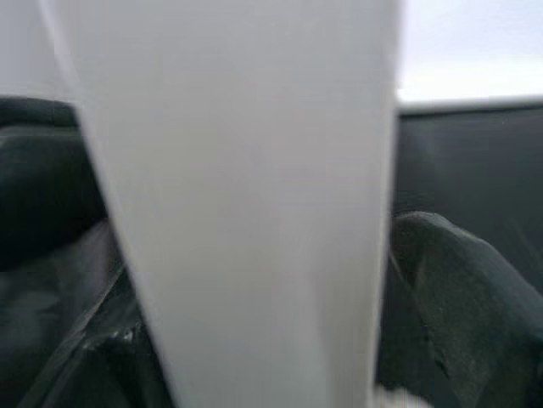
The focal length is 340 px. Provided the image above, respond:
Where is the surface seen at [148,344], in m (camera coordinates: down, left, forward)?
(0.025, 0.021, 0.058)

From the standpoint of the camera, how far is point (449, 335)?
2.70 inches

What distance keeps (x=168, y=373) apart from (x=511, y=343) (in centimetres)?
5.9

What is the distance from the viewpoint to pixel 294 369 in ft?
0.20

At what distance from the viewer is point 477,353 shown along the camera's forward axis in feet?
0.20

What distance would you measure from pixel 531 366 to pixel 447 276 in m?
0.02

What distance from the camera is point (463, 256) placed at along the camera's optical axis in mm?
67

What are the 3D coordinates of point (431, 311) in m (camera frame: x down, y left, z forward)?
(0.025, -0.036, 0.075)

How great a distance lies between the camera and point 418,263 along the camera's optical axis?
0.08 meters

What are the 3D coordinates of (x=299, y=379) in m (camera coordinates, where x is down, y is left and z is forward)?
(0.033, -0.005, 0.063)

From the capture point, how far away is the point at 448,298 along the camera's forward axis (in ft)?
0.23

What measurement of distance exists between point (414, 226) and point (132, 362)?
63 mm

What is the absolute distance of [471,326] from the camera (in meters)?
0.06

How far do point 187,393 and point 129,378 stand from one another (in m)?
0.01

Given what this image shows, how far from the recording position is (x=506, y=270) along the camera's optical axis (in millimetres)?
61

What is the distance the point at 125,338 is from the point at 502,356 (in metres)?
0.06

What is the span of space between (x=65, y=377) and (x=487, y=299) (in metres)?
0.07

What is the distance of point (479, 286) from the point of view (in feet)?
0.21
